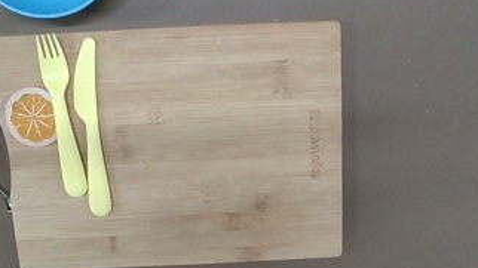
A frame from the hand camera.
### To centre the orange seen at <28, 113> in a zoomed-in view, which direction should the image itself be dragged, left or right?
Right

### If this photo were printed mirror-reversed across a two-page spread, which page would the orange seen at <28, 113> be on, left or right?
Right

